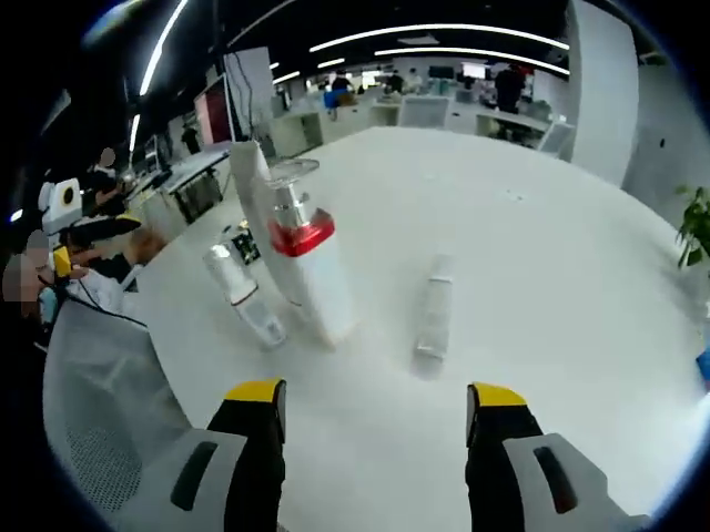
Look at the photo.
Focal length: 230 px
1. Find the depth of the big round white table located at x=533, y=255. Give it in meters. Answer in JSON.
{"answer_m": 0.276}
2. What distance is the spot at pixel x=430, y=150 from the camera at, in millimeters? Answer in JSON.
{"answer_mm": 629}
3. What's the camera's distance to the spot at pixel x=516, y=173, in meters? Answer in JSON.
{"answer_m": 0.487}
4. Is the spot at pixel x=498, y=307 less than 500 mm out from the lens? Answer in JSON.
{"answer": true}
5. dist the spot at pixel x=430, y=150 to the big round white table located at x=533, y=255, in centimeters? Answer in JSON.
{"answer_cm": 50.5}
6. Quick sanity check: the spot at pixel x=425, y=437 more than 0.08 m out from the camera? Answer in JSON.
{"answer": true}
